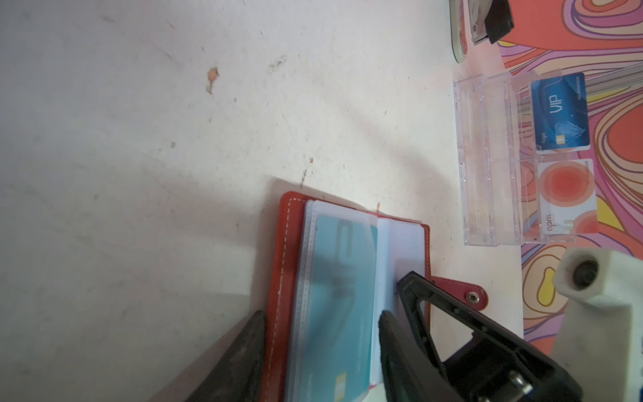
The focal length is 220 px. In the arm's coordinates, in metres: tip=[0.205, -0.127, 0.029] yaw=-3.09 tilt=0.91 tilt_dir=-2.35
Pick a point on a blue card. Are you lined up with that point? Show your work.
Blue card: at (559, 95)
Where the gripper would land, going straight down: (309, 321)
Offset right in the image ~ 0.340 m
Offset up in the image ~ 0.191 m
Image right, in the arm's axes = (cos(yaw), sin(yaw)) = (cos(-3.09), sin(-3.09)) = (-0.999, -0.052)
Image up, in the arm's axes = (-sin(yaw), cos(yaw)) = (0.052, -0.999)
Move = offset right * image right + offset up * image up = 0.340 * (-0.999, -0.052) + 0.191 * (0.052, -0.999) = (-0.330, -0.208) m
Target = tip + move = (0.205, -0.127) + (-0.330, -0.208) = (-0.125, -0.335) m
Distance to move = sqrt((-0.330)**2 + (-0.208)**2) = 0.390 m
Lined up (within 0.02 m)? 0.390 >= 0.02, so no
